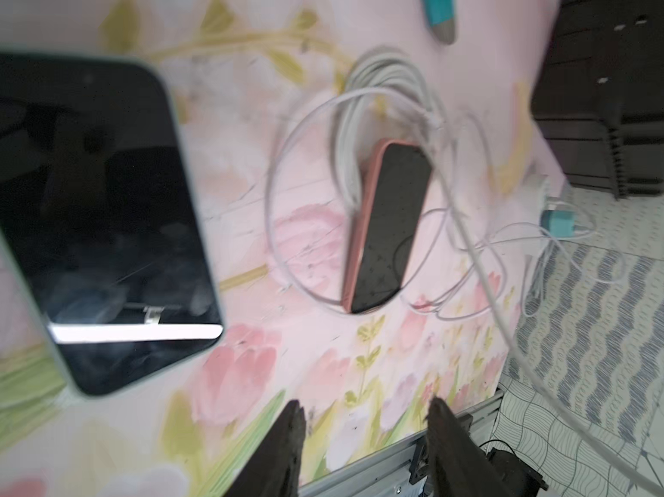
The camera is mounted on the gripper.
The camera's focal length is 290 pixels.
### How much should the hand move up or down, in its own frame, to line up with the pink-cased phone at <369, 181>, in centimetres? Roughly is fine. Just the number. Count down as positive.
-3

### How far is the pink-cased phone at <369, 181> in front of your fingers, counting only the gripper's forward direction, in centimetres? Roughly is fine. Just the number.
16

